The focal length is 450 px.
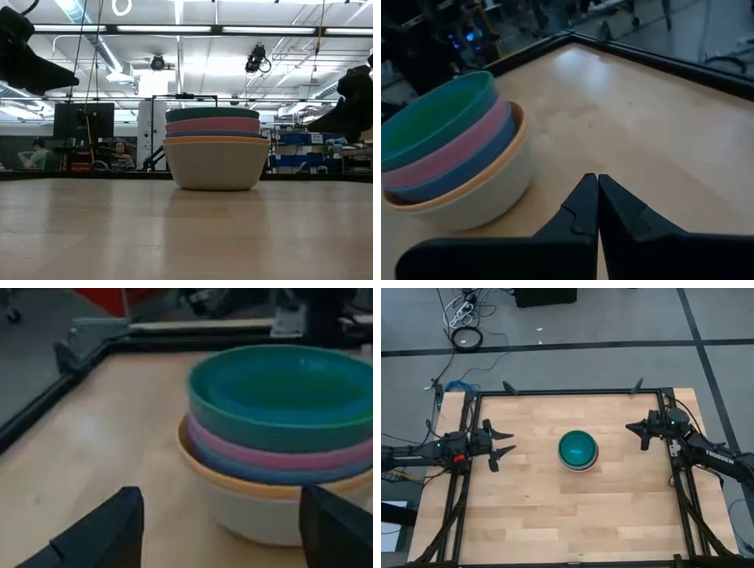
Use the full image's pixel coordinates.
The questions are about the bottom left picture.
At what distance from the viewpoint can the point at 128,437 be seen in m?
0.53

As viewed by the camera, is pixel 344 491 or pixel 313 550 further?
pixel 344 491

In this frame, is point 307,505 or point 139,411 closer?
point 307,505

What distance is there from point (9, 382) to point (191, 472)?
2748 millimetres

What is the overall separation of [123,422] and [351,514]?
0.49m

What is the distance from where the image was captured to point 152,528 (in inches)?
15.30

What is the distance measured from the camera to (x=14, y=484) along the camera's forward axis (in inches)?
18.41

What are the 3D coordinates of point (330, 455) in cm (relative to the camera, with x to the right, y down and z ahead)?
(9.1, 1.7, 28.7)

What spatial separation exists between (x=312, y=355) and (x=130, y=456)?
0.22 metres

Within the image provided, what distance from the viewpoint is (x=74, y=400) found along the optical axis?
2.101ft

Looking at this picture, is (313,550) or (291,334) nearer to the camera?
(313,550)

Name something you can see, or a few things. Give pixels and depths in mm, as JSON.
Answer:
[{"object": "teal bowl", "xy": [291, 393], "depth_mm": 391}]

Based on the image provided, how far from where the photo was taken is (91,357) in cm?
75.1

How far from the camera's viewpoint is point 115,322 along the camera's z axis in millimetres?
3250

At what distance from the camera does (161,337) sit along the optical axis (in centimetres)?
80.2

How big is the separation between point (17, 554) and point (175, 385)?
0.34m

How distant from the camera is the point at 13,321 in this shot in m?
4.16

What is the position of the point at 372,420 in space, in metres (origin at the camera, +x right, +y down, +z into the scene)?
(0.116, -0.005, 0.282)
